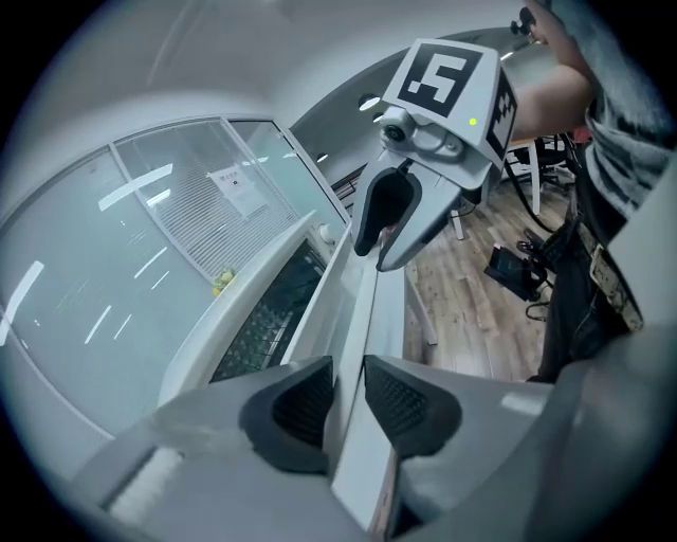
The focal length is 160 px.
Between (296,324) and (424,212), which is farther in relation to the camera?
(296,324)

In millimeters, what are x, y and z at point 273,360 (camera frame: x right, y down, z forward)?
(-175, 223, 363)

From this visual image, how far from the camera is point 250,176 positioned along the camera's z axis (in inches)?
47.47

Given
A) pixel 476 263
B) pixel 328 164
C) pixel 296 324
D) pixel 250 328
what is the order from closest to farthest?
pixel 250 328
pixel 296 324
pixel 476 263
pixel 328 164

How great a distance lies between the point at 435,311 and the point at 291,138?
2.697 meters

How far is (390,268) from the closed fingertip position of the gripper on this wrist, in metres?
0.075

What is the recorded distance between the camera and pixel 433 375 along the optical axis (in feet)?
0.205

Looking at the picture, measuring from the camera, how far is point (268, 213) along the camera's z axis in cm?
130.0

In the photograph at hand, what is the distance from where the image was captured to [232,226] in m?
1.013

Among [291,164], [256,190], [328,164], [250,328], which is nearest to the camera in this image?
[250,328]

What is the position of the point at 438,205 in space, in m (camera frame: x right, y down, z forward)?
(0.073, -0.051, 0.104)

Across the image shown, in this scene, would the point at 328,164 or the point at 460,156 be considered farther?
the point at 328,164

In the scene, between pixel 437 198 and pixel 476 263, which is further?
pixel 476 263

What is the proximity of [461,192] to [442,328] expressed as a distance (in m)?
1.104

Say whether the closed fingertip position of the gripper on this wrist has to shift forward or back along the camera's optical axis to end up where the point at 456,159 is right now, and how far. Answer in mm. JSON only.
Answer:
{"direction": "back", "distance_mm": 24}

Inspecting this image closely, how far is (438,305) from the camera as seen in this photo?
1066 millimetres

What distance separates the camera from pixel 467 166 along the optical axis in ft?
0.276

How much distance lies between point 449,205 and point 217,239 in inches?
48.64

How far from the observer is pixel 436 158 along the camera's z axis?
9.6cm

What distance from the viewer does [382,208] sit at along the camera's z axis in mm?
160

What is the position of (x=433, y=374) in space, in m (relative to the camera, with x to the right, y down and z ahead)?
(0.044, 0.048, 0.063)

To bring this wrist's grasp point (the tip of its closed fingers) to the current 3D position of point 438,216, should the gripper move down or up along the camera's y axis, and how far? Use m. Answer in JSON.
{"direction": "up", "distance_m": 0.097}

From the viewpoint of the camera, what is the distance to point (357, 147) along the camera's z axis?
4315 millimetres

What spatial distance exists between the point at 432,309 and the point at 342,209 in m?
2.048

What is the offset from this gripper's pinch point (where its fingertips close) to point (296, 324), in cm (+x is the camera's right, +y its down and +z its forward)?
(-13.4, 9.0, 32.0)

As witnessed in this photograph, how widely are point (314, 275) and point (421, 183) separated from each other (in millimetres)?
283

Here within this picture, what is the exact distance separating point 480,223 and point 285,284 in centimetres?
190.8
